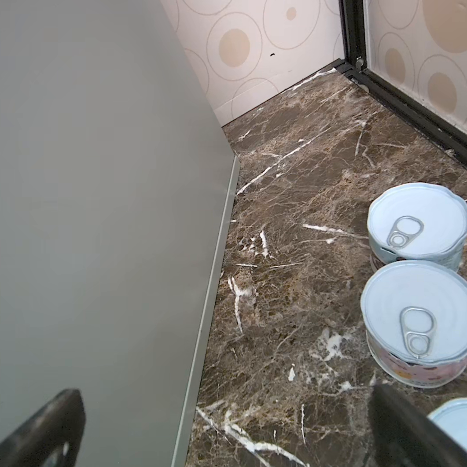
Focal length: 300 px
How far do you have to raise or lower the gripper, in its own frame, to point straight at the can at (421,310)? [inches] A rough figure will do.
down: 2
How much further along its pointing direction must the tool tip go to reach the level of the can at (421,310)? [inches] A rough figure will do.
4
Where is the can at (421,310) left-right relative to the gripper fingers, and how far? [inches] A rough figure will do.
right: 6
